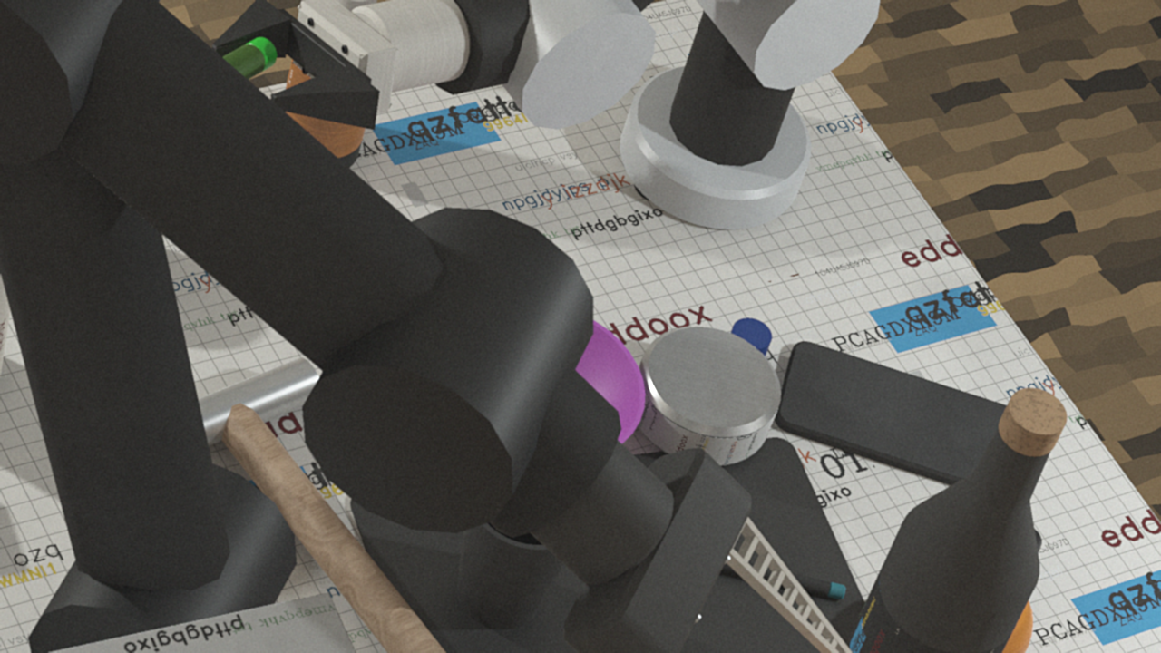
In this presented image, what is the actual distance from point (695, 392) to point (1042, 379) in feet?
0.818

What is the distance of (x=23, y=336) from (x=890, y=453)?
677mm

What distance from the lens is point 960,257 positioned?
2.266m

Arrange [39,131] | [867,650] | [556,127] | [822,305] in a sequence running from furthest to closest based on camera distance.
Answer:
1. [822,305]
2. [556,127]
3. [867,650]
4. [39,131]

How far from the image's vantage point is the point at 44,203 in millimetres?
1544

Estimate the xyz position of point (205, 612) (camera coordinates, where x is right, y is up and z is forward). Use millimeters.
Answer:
(-179, -136, 1711)

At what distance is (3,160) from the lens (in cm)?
150.8

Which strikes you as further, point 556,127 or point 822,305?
point 822,305

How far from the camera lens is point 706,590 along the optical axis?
5.235ft

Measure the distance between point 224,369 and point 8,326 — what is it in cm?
12.6

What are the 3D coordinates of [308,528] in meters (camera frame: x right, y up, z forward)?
(-0.150, -0.111, 1.978)

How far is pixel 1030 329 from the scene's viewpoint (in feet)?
10.901

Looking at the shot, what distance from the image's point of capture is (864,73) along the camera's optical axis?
3506 millimetres

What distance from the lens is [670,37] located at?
92.23 inches

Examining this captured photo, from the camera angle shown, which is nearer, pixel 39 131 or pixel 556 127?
pixel 39 131

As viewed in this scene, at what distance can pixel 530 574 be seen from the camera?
6.368 ft

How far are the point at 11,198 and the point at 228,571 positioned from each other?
10.36 inches
